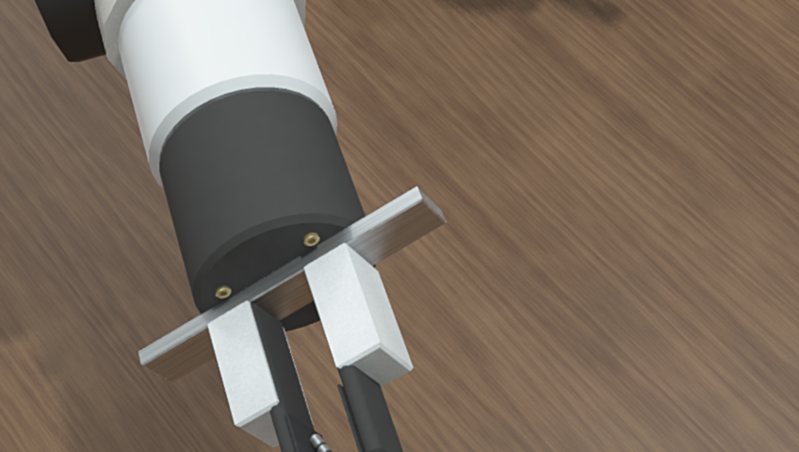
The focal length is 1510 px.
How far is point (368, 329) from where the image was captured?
45.1cm

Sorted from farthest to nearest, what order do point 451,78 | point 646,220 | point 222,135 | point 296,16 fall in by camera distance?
point 451,78, point 646,220, point 296,16, point 222,135

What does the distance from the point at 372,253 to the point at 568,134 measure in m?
0.317

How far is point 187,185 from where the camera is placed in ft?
1.599

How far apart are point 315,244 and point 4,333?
0.339 metres

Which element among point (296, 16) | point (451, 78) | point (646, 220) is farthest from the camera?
point (451, 78)

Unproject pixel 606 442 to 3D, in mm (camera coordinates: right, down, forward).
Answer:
(94, 99, 688)

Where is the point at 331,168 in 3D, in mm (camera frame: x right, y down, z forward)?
(-22, -19, 489)

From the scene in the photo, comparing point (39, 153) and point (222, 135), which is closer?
point (222, 135)

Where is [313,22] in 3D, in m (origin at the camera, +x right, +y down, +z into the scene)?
(-0.048, -0.114, 0.840)

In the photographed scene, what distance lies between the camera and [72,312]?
76.5 centimetres

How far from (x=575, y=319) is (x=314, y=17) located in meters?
0.240

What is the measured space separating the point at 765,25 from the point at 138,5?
0.388 m

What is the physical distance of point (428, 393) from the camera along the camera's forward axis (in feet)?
2.341

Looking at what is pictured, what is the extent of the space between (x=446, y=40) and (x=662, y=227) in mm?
165

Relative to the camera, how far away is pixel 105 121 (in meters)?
0.825

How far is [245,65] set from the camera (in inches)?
19.74

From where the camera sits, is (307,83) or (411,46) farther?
(411,46)

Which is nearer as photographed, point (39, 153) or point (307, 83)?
point (307, 83)

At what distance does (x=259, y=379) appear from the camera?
462mm

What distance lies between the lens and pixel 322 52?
0.828 m

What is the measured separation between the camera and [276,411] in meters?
0.455

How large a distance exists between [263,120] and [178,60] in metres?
0.041
